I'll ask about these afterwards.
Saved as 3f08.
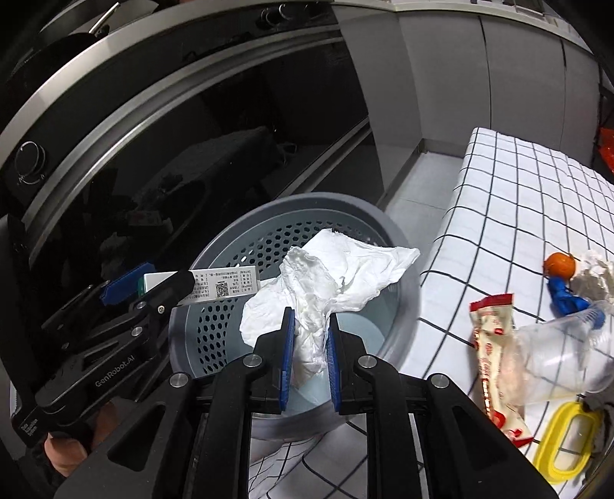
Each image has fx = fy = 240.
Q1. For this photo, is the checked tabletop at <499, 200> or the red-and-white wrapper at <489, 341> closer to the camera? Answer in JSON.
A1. {"value": "red-and-white wrapper"}

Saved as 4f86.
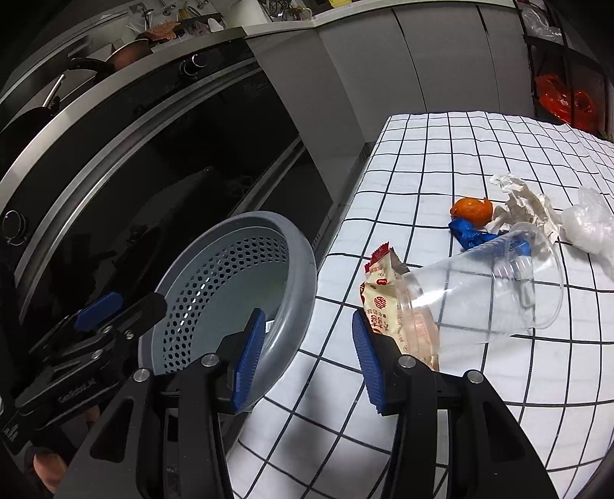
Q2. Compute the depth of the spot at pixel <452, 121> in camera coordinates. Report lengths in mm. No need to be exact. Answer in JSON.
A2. {"value_mm": 295}

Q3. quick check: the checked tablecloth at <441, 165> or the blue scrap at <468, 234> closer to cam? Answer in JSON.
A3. {"value": "blue scrap"}

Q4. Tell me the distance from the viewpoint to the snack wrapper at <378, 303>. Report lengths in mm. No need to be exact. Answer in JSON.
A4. {"value_mm": 155}

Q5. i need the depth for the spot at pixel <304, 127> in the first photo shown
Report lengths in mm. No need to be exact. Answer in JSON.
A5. {"value_mm": 424}

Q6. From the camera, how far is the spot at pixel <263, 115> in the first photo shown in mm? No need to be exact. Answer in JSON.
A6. {"value_mm": 348}

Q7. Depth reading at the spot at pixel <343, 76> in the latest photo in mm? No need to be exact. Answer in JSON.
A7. {"value_mm": 817}

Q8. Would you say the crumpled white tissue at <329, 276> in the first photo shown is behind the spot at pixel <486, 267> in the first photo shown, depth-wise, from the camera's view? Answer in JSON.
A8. {"value": false}

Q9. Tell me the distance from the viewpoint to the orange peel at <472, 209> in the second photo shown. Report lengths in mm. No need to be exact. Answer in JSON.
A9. {"value_mm": 166}

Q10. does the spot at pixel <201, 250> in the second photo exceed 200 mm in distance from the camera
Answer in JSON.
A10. {"value": true}

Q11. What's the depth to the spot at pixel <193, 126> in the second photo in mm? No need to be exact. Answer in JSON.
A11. {"value_mm": 378}

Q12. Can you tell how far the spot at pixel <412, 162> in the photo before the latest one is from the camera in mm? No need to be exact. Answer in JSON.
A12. {"value_mm": 943}

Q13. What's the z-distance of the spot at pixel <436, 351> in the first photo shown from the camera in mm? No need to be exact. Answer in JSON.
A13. {"value_mm": 147}

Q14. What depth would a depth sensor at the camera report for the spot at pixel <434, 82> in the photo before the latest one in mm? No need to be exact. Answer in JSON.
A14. {"value_mm": 677}

